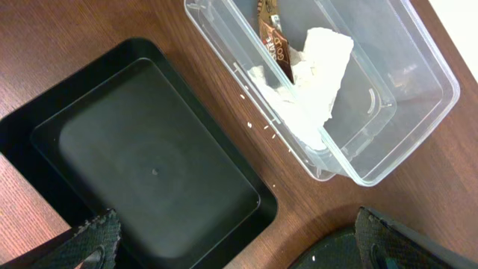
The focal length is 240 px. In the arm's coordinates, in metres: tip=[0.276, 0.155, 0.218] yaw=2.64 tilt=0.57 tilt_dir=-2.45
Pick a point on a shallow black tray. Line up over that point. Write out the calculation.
Shallow black tray: at (115, 143)
Where the gripper would land: (197, 172)
Offset right in the image ≈ -0.101 m
Offset up in the image ≈ 0.037 m
Image right, in the arm's axes = (cos(yaw), sin(yaw)) = (cos(2.64), sin(2.64)) = (-0.877, 0.481)
Image up, in the arm's axes = (-sin(yaw), cos(yaw)) = (-0.481, -0.877)
Move = offset right × image right + offset up × image up = -0.101 × (-0.877, 0.481) + 0.037 × (-0.481, -0.877) = (0.071, -0.081) m
New position = tip + move = (0.276, 0.155) + (0.071, -0.081) = (0.347, 0.074) m
Length of the move = √(0.071² + (-0.081)²) = 0.108 m
Lined up before the move (within 0.02 m)? 0.108 ≥ 0.02, so no
